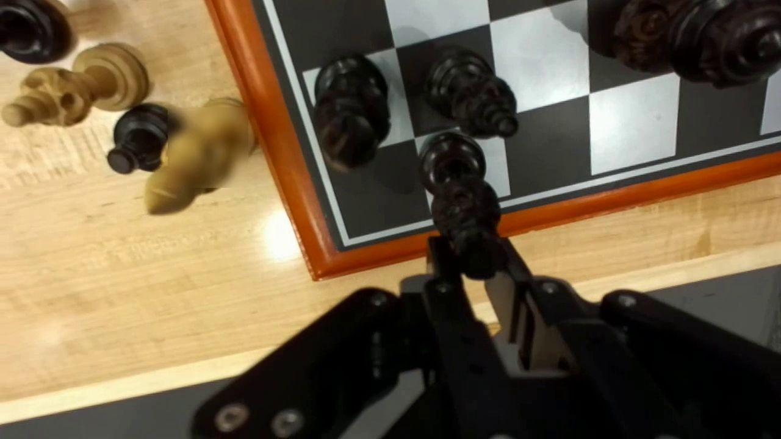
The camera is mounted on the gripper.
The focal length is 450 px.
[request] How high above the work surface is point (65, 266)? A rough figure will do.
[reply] roughly 0 millimeters
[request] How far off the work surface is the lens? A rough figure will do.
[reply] roughly 216 millimeters
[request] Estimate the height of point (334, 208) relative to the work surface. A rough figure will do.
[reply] roughly 20 millimeters
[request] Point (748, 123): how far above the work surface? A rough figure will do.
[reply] roughly 17 millimeters
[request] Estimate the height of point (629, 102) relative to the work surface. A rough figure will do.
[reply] roughly 18 millimeters
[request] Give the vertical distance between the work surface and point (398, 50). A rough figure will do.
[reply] roughly 18 millimeters
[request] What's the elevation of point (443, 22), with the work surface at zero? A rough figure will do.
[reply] roughly 18 millimeters
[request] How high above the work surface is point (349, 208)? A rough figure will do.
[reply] roughly 19 millimeters
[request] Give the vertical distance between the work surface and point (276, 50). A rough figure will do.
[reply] roughly 19 millimeters
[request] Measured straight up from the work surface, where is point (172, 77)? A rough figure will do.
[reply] roughly 0 millimeters
